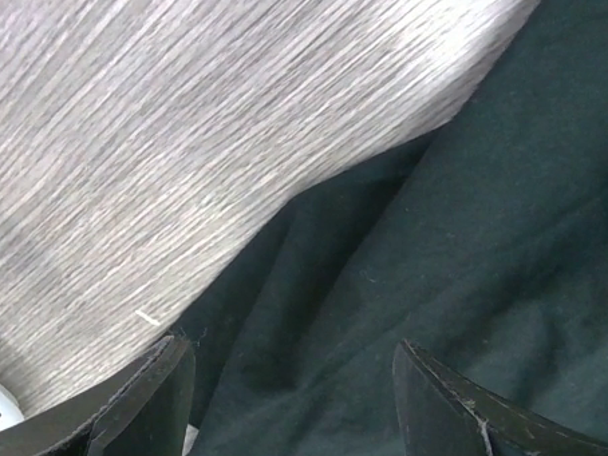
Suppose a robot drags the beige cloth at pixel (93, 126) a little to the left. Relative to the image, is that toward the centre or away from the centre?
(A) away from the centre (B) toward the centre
A
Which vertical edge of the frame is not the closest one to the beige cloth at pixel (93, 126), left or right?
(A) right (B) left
A
